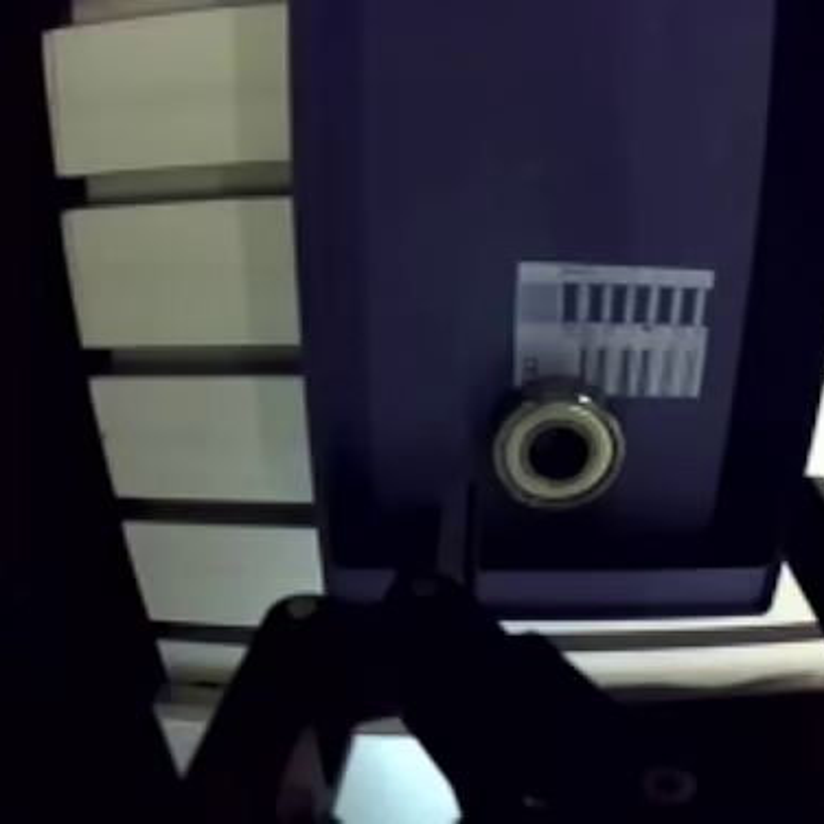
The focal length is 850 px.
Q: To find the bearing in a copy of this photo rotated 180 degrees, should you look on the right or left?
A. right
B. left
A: B
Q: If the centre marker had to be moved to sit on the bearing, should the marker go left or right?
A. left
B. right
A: B
